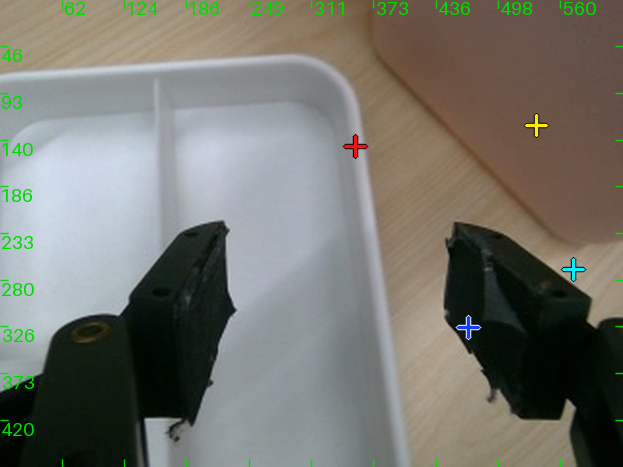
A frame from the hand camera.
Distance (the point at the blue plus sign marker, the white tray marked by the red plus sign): 91 mm
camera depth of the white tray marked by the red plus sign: 165 mm
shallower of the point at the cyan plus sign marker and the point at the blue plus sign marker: The point at the blue plus sign marker
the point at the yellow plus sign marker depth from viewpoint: 155 mm
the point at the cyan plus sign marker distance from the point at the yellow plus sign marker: 73 mm
